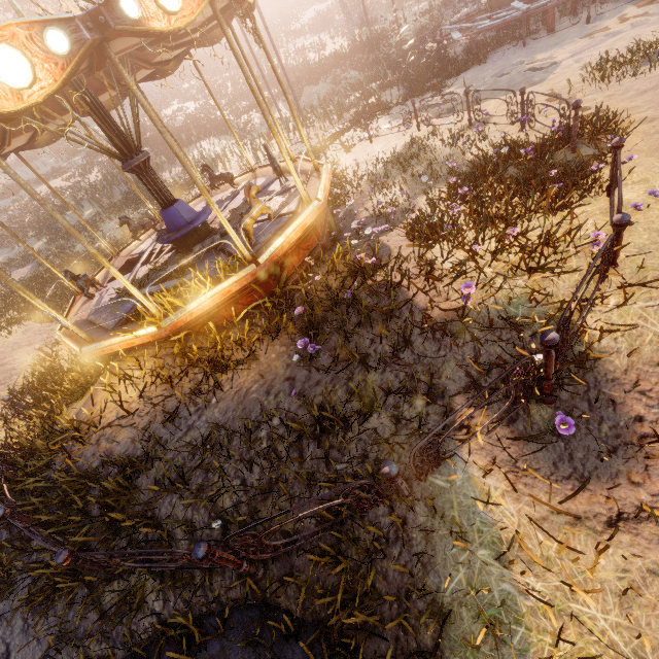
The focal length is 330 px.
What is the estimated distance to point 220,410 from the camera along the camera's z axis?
5.20 metres

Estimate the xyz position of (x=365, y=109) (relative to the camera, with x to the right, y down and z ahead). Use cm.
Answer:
(176, -1089, 1633)

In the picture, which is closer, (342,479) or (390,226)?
(342,479)

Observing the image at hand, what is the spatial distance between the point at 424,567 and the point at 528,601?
32.9 inches

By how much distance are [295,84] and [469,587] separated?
30.8 metres

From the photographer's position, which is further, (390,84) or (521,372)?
(390,84)

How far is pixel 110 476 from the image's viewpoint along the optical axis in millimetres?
4773

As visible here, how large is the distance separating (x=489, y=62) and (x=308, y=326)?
49.9ft

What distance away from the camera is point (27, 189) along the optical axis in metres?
4.39

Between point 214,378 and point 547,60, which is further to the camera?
point 547,60

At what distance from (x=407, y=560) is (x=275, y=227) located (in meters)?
6.26

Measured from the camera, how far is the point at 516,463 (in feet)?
11.5

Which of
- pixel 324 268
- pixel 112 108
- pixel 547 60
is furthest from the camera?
pixel 547 60

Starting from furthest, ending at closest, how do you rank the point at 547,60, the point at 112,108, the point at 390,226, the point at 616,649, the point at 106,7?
the point at 547,60 → the point at 112,108 → the point at 390,226 → the point at 106,7 → the point at 616,649

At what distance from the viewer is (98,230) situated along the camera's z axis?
56.2 ft

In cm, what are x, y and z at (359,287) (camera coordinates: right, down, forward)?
(54, -74, 588)

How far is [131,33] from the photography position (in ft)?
13.2

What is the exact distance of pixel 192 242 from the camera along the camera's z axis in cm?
845

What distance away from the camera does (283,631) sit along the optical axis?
344cm

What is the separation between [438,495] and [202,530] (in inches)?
115

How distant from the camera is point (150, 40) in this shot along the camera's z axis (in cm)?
530

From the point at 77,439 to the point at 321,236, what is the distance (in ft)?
20.0

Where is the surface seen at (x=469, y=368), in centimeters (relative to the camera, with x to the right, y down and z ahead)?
(174, 48, 411)
